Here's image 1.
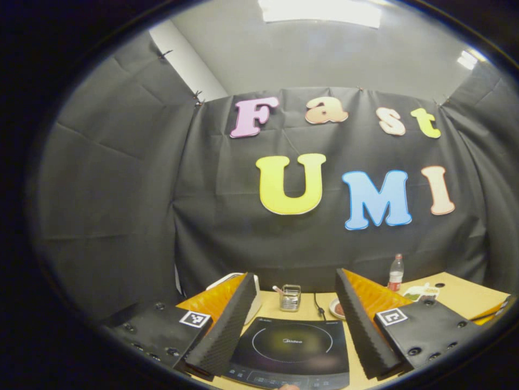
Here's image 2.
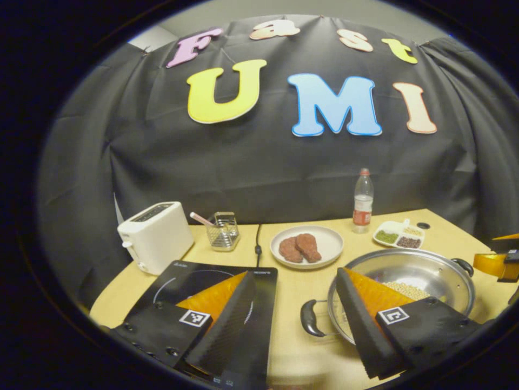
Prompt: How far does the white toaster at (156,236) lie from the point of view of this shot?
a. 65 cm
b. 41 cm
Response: b. 41 cm

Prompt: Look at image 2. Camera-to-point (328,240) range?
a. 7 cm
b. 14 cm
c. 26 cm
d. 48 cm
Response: d. 48 cm

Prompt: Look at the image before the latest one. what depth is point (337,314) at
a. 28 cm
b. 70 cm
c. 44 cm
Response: c. 44 cm

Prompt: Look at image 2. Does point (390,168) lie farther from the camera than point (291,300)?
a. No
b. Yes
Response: b. Yes

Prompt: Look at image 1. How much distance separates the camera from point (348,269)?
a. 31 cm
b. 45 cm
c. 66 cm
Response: c. 66 cm

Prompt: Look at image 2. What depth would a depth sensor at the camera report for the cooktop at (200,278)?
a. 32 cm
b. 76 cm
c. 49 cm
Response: a. 32 cm

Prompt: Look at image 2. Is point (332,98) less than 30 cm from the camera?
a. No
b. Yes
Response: a. No

